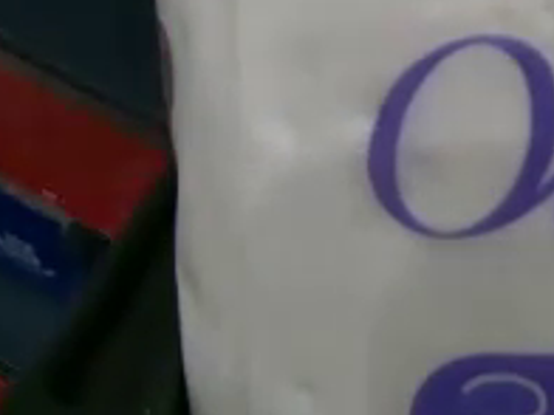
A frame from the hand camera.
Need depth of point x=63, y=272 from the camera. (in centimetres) ~72.4 centimetres
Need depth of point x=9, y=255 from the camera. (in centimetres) ~72.5 centimetres
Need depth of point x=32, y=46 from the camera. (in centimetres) ~34.6 centimetres
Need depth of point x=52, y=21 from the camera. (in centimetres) ~35.2 centimetres
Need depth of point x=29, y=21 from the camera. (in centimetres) ~35.1 centimetres
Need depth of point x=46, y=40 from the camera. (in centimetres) ~34.8 centimetres
